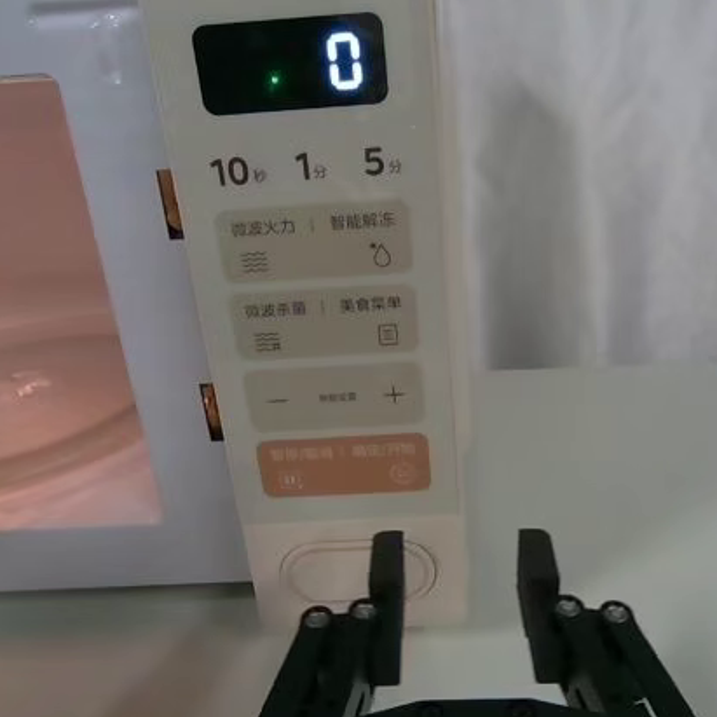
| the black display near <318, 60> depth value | 18.9 cm |
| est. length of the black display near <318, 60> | 5.1 cm |
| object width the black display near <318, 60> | 2.3 cm |
